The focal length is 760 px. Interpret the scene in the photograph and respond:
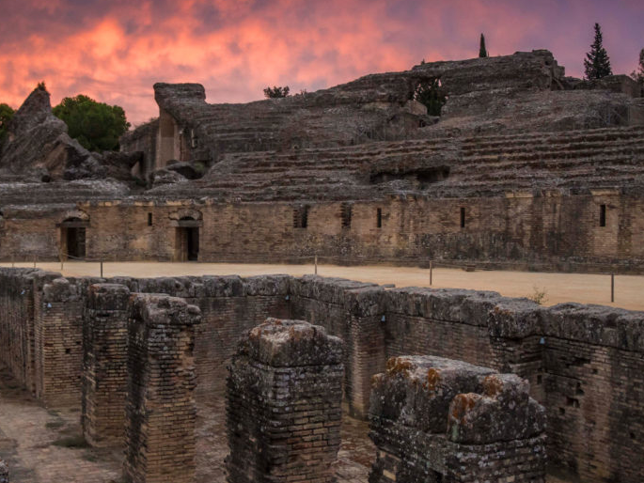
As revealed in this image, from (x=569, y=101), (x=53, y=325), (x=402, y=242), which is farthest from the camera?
(x=569, y=101)

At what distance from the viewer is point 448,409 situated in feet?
16.3

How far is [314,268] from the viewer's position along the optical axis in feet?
61.7

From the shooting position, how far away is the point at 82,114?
5356cm

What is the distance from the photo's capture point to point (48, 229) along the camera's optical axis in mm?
22948

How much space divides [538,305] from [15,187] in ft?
66.0

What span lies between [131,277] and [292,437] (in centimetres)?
844

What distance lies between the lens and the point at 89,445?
10.8m

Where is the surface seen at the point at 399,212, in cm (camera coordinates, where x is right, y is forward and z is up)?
(200, 2008, 75)

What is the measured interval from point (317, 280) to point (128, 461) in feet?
16.2

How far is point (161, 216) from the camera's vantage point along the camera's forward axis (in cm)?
2296

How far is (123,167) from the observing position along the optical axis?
3962 centimetres

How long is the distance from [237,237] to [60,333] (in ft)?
31.2

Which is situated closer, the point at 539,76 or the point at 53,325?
the point at 53,325

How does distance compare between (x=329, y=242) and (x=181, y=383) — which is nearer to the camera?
(x=181, y=383)

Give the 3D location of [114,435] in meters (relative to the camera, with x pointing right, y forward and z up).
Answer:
(-2.95, 10.77, -2.76)

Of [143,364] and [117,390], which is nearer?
[143,364]

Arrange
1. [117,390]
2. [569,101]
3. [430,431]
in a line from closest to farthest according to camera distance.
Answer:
[430,431] < [117,390] < [569,101]

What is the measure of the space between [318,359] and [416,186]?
15.8 m

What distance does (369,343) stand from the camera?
37.9 feet

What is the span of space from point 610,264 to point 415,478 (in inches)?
510

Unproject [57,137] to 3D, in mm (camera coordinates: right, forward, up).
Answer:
(-11954, 34063, 4702)

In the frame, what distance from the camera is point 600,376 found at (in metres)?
8.52
